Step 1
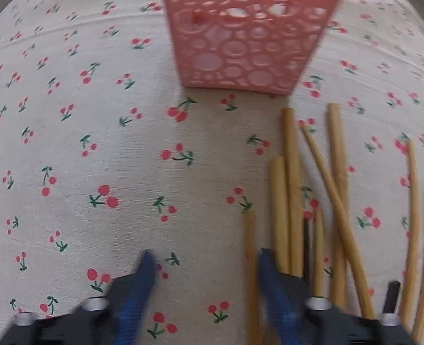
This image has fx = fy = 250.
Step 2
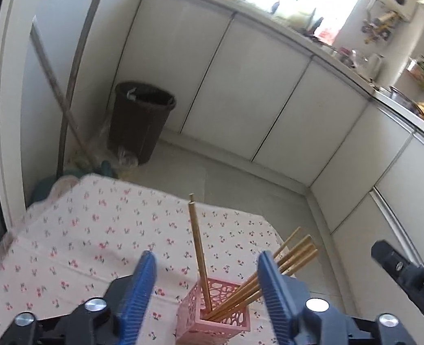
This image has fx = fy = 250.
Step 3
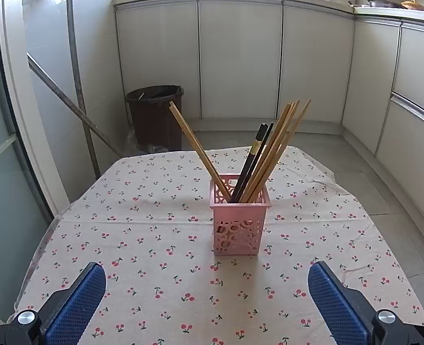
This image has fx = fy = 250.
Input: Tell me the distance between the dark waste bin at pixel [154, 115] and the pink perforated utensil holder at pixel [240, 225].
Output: 78.7cm.
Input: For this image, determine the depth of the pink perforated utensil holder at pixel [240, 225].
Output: 32.5cm.
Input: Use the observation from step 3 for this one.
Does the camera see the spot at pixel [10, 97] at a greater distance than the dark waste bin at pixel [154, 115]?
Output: No.
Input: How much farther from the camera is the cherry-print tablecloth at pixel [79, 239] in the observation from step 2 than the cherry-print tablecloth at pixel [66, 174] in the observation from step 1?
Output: 25.2cm.
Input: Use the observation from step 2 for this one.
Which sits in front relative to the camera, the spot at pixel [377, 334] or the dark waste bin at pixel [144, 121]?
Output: The spot at pixel [377, 334].
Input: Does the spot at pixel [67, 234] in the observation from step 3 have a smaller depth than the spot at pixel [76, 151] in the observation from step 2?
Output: Yes.
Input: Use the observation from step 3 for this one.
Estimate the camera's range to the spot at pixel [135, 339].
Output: 24.2cm.
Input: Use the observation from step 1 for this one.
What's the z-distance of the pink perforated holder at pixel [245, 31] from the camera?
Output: 10.2cm.
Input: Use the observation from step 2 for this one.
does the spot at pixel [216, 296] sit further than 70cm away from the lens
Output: No.
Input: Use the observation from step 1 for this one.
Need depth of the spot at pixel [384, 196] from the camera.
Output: 12.7cm.
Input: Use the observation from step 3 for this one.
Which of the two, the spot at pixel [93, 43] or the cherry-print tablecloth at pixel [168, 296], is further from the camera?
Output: The spot at pixel [93, 43].
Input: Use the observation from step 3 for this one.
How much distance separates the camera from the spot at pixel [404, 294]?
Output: 26.6cm.
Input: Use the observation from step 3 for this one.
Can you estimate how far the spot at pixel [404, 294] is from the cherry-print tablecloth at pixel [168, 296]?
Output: 35.8cm.
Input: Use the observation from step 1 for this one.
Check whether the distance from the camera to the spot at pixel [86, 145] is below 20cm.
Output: Yes.
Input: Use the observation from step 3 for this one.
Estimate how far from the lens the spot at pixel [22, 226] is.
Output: 35.9cm.
